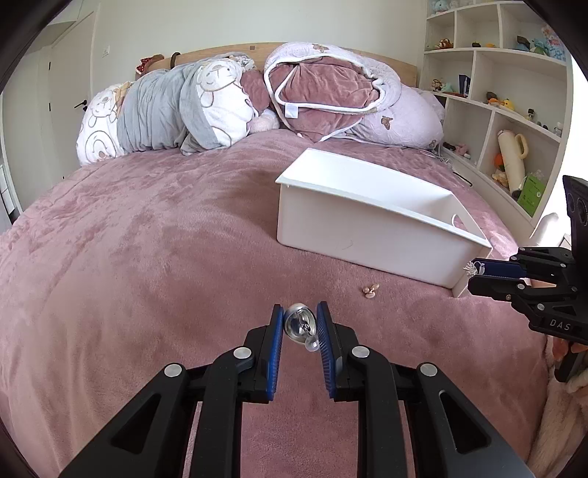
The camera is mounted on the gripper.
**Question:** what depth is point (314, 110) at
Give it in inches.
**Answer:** Around 29.3in

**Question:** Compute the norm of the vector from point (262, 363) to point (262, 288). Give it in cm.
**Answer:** Around 15.8cm

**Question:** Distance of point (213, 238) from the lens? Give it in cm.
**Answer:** Around 25.8cm

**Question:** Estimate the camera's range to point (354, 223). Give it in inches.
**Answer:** Around 10.3in

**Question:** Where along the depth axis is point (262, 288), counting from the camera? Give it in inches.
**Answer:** Around 9.1in

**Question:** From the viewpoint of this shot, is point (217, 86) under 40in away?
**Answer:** Yep

